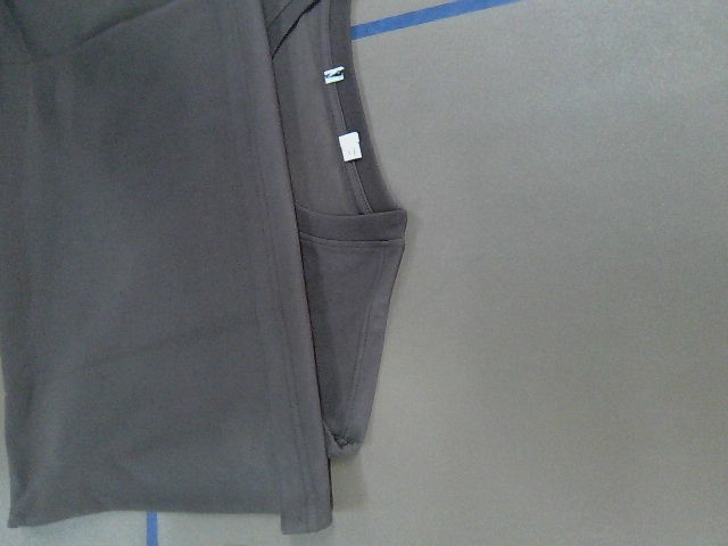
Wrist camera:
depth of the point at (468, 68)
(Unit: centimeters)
33.1 centimeters.
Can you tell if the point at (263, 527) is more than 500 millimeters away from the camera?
Nope.
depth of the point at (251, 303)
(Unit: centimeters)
36.4 centimeters.
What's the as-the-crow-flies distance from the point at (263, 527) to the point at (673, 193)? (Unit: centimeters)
32.1 centimeters.
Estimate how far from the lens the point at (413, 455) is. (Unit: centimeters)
31.8 centimeters.
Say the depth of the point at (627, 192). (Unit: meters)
0.293 meters.
